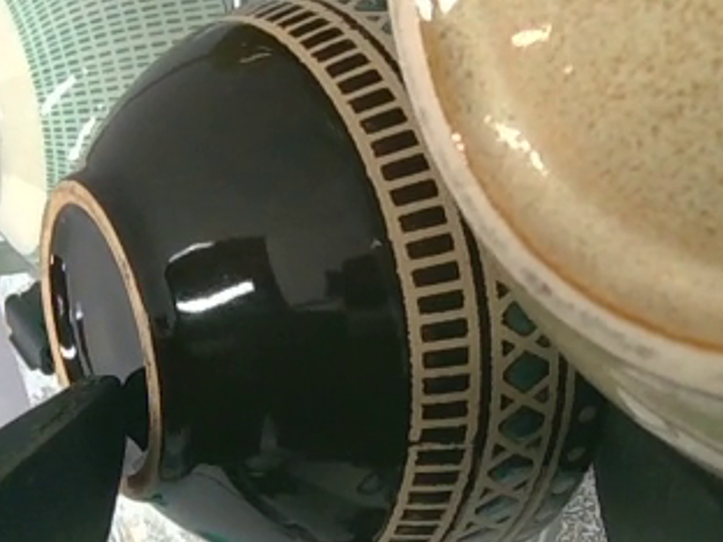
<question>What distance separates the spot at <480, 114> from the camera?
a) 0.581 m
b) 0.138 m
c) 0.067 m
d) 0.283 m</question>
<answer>c)</answer>
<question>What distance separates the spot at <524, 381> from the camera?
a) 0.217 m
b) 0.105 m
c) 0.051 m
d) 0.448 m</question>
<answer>b)</answer>
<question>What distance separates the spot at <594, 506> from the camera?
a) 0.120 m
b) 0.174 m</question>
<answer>a)</answer>
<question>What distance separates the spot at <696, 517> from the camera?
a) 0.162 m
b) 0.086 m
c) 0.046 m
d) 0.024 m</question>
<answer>b)</answer>
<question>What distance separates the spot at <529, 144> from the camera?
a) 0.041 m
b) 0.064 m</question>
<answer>b)</answer>
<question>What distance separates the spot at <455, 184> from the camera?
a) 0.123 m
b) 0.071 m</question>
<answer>b)</answer>
